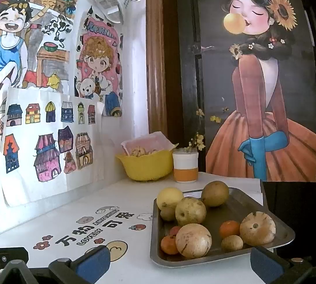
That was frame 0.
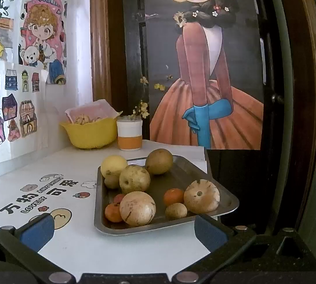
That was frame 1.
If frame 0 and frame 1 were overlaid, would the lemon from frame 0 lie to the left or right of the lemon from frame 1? right
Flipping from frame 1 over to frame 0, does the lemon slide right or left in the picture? right
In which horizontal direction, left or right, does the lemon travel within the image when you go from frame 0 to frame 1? left
